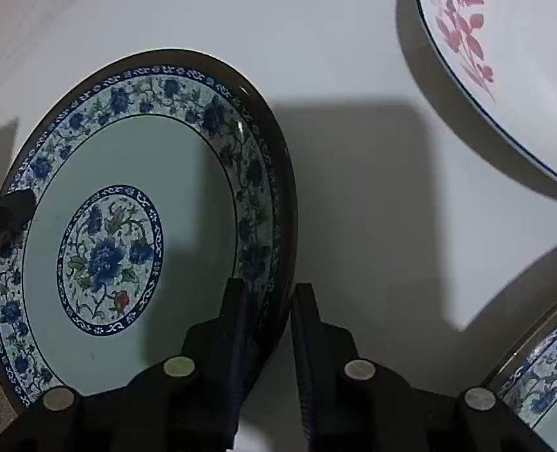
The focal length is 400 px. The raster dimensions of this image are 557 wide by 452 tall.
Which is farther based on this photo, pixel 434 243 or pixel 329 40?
pixel 329 40

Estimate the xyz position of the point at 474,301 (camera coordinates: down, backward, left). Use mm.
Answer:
(26, -117, -64)

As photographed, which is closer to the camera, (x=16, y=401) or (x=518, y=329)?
(x=518, y=329)

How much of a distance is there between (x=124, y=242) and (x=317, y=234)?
3.58 inches

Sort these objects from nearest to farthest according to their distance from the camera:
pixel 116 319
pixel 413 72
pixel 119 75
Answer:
pixel 413 72 < pixel 116 319 < pixel 119 75

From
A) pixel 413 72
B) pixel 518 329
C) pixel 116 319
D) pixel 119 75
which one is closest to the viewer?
pixel 518 329

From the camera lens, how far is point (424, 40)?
0.466ft

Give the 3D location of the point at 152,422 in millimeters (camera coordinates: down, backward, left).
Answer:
(37, -65, 23)

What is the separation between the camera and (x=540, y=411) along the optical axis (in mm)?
91

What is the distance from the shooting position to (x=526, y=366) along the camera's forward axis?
0.089 metres

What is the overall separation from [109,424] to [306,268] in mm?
90

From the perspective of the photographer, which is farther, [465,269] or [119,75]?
[119,75]

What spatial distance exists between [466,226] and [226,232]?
8.9 centimetres

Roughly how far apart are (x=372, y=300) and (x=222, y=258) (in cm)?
5.9

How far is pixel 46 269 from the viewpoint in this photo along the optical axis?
18.6 cm

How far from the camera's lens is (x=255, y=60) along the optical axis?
17.3 cm

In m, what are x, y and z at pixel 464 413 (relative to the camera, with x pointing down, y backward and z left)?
(0.039, -0.068, -0.038)

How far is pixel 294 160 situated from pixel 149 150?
0.073 m

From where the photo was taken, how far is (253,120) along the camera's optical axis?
5.71 inches

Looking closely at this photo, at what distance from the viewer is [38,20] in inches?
11.90

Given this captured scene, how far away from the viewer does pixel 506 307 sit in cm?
11.2

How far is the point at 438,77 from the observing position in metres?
0.137

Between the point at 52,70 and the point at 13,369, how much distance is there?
0.728 feet
